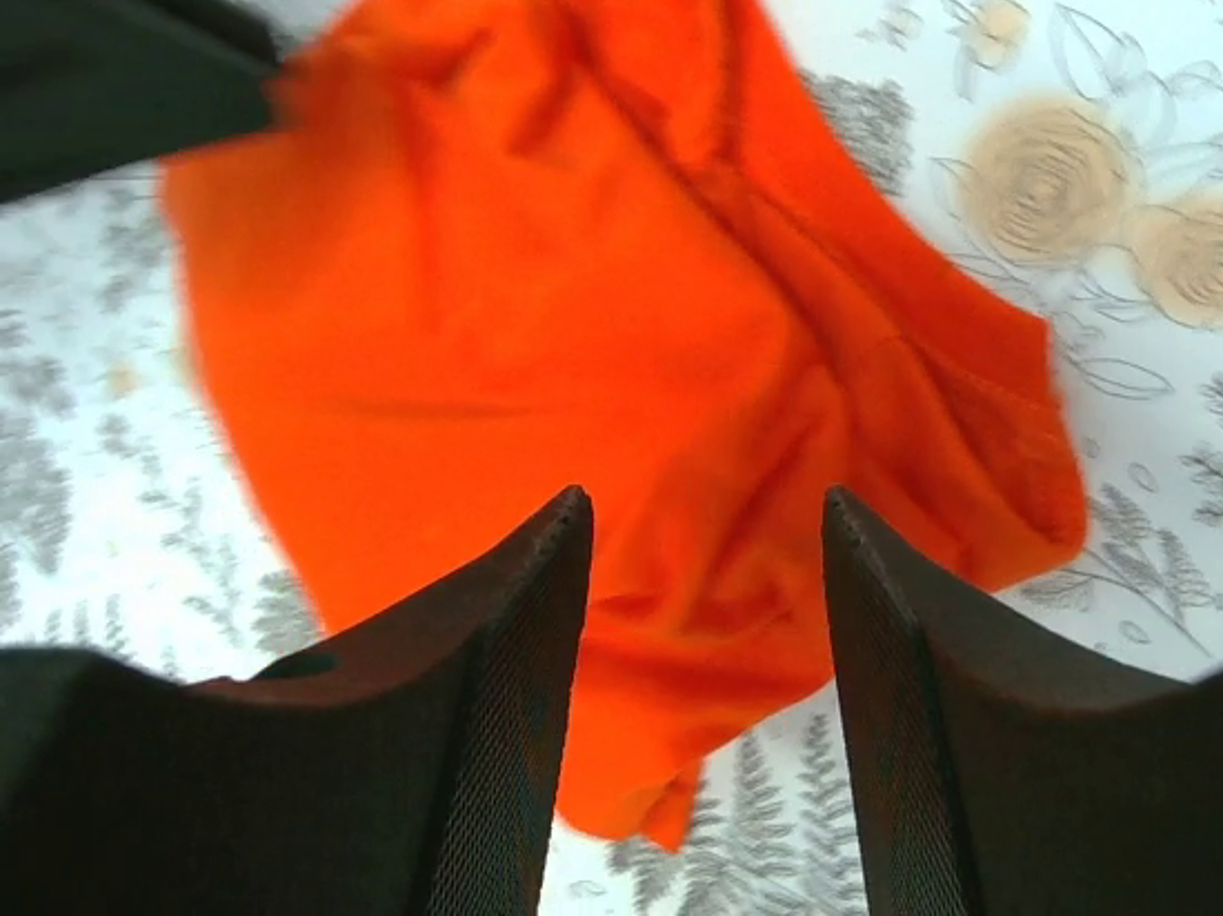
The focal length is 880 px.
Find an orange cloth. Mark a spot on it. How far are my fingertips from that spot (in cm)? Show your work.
Where the fingertips would meet: pixel (704, 504), depth ≈ 14.9 cm
Orange cloth: pixel (557, 236), depth ≈ 20.2 cm
Ahead = object depth - fingertip depth = 20.2 - 14.9 = 5.3 cm
Right of the fingertips ≈ -3.5 cm
Down from the fingertips ≈ -5.5 cm
Distance = sqrt(ahead^2 + right^2 + down^2) = sqrt(5.3^2 + (-3.5)^2 + (-5.5)^2) = 8.4 cm
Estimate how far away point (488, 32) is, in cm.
21.3
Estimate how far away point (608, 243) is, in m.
0.200
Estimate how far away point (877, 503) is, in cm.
20.8
